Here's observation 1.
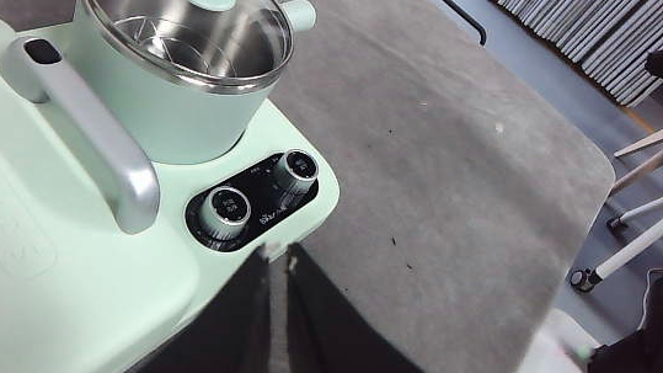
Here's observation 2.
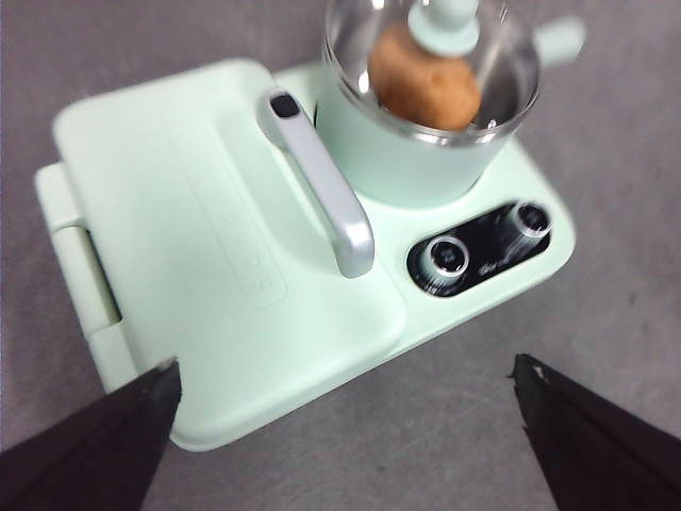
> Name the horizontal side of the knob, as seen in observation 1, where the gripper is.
right
